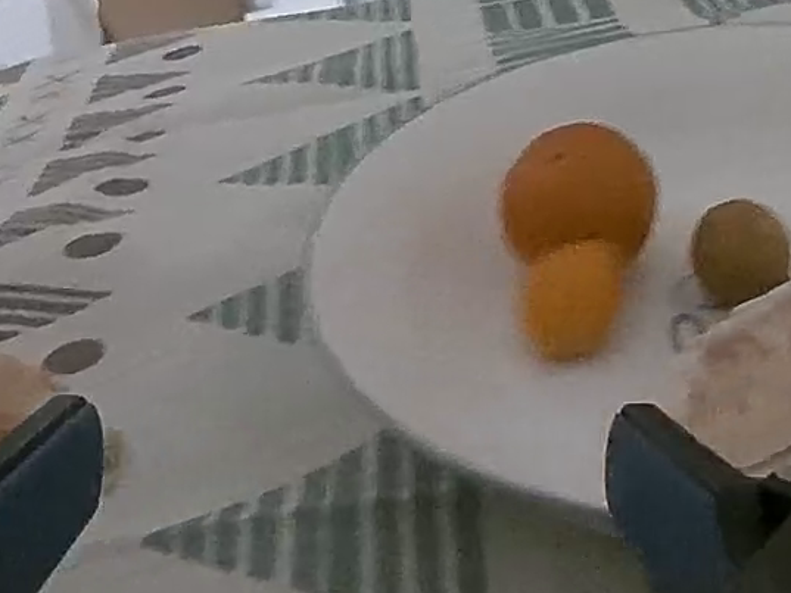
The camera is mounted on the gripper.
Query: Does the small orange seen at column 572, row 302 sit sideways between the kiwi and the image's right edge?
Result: no
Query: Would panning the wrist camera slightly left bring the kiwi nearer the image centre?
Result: no
